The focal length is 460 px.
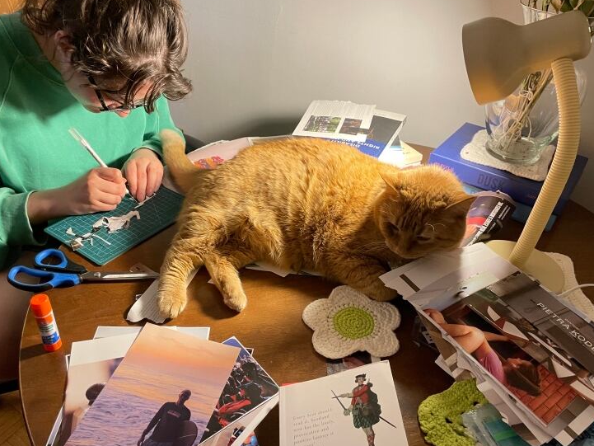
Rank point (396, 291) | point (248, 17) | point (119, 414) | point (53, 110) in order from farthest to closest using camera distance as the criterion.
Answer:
point (248, 17)
point (53, 110)
point (396, 291)
point (119, 414)

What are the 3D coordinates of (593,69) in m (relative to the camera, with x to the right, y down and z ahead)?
(0.77, -0.40, 1.21)

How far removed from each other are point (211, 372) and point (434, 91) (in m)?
1.11

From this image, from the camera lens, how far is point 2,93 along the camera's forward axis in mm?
1037

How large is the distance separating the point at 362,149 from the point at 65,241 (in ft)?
2.58

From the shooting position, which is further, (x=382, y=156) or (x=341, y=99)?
(x=341, y=99)

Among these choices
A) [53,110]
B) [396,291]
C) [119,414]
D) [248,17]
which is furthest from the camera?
[248,17]

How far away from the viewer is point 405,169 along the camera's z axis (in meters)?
1.14

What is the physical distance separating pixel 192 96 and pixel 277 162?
86cm

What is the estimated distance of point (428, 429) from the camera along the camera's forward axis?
71 cm

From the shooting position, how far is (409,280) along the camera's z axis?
924mm

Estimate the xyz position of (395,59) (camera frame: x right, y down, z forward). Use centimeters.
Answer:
(30, -51, 143)

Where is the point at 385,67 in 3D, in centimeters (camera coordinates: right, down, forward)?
(28, -49, 145)

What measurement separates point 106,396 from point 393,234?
62 centimetres

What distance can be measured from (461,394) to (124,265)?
71 cm

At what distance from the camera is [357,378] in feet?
2.58

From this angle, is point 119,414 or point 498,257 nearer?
point 119,414

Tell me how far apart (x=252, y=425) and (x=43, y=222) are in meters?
0.74

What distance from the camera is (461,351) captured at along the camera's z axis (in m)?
0.75

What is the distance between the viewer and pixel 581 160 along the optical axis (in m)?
1.18

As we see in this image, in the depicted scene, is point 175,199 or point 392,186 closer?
point 392,186

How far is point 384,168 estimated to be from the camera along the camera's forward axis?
111 centimetres

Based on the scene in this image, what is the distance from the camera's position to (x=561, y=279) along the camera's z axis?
0.94m
